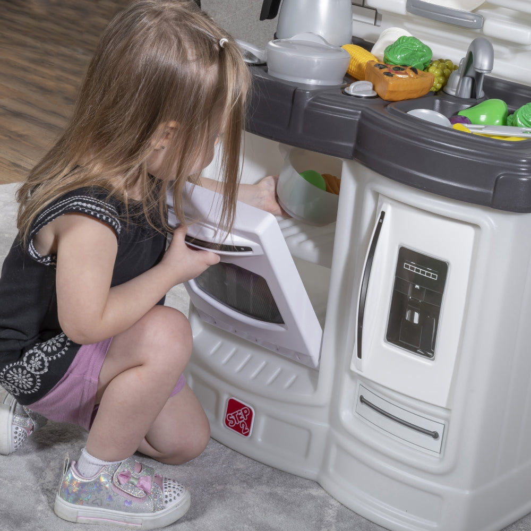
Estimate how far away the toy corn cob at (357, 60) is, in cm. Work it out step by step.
Opposite edges: (343, 45), (365, 79)
Actual span ≈ 5.6 cm
Span in the image = sqrt((365 - 343)^2 + (79 - 45)^2) = 40 px
Focal length ≈ 1750 px
Distance = focal length * actual span / span in the image = 1750 * 5.6 / 40 = 245.0 cm
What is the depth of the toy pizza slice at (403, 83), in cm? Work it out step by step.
Opposite edges: (364, 74), (432, 85)
Actual span ≈ 9.1 cm
Span in the image = sqrt((432 - 364)^2 + (85 - 74)^2) = 69 px
Distance = focal length * actual span / span in the image = 1750 * 9.1 / 69 = 230.8 cm
